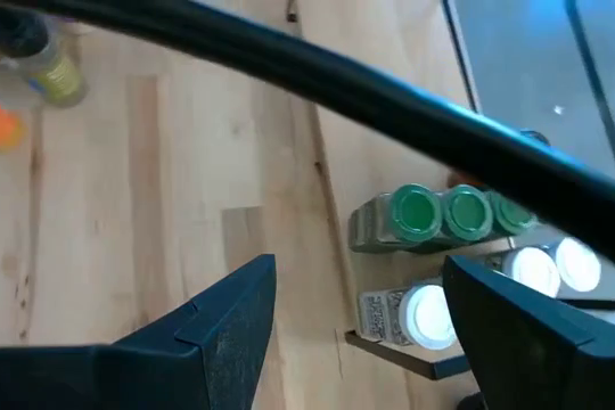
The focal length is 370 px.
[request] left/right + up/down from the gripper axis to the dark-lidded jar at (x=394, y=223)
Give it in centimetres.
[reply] right 4.0 cm and down 5.3 cm
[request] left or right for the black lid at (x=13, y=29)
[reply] left
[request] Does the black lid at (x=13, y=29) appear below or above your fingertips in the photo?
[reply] above
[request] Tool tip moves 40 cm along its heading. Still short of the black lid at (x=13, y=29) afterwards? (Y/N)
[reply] N
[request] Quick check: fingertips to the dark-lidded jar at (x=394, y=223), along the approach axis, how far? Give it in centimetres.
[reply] approx. 15.8 cm
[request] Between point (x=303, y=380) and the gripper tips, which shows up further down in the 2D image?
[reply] point (x=303, y=380)
